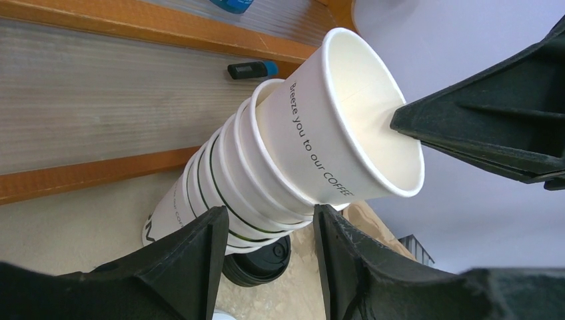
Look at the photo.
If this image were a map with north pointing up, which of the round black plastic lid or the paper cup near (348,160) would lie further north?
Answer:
the paper cup
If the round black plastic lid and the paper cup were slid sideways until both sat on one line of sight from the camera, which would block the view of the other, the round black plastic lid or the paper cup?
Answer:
the paper cup
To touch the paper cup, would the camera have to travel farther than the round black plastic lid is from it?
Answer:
no
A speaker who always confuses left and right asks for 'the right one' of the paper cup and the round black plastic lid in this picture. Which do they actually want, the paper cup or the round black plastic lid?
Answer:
the round black plastic lid
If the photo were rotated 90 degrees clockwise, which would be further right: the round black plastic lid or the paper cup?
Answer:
the paper cup
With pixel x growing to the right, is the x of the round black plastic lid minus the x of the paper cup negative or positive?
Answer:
negative
